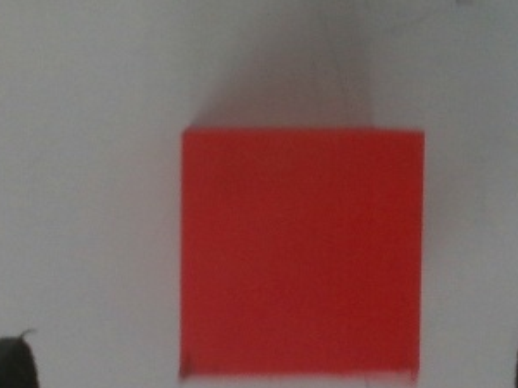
**How wide is the red cube, so I know how far to open the claw?
(A) 7 cm
(B) 3 cm
(C) 5 cm**
C

